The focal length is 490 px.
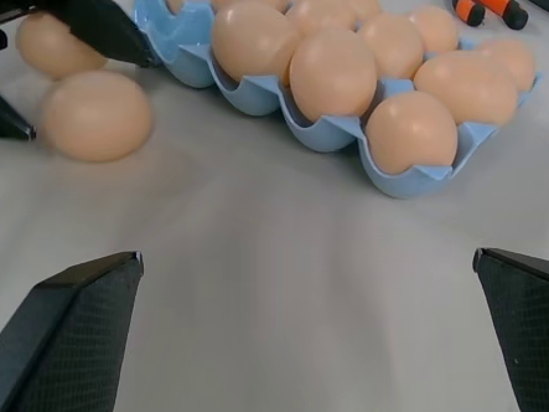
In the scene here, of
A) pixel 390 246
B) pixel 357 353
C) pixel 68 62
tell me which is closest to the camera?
pixel 357 353

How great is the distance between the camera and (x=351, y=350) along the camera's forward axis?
0.550 feet

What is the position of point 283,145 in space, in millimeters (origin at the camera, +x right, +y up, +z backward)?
(5, 32, -262)

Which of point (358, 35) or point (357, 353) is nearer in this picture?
point (357, 353)

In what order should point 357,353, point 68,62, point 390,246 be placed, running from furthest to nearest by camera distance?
point 68,62 → point 390,246 → point 357,353

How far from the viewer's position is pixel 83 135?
0.225 m

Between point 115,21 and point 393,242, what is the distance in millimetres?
169

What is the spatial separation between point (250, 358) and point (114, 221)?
8.8 cm

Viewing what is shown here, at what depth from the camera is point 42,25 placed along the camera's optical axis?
0.834 feet

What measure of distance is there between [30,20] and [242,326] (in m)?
0.196

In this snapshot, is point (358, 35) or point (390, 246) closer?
point (390, 246)

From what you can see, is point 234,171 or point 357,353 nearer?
point 357,353

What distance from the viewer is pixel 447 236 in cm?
21.8

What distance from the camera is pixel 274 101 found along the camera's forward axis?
0.835 ft

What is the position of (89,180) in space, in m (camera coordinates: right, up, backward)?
(-0.085, 0.012, -0.229)

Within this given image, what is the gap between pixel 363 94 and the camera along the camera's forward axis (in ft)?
0.748

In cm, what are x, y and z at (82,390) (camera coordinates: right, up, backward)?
(-2.8, -2.7, -7.1)

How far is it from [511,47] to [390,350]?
194 millimetres

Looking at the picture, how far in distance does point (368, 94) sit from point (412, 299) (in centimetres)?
9.8

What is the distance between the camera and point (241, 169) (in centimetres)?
24.4

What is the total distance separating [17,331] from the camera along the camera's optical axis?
0.215 feet

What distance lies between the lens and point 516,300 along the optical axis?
8.6cm

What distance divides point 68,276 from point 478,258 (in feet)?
0.263
